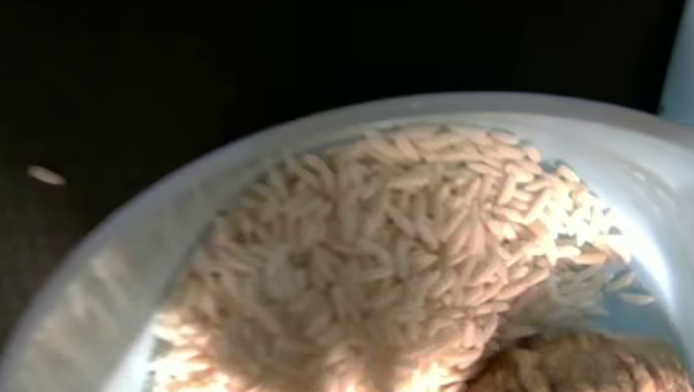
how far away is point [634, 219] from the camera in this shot Maybe 0.102 meters.
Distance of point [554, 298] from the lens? It's 0.104 meters away.
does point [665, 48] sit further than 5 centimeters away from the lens yes
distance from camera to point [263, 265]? Roughly 0.102 meters.
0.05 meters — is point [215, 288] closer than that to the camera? no
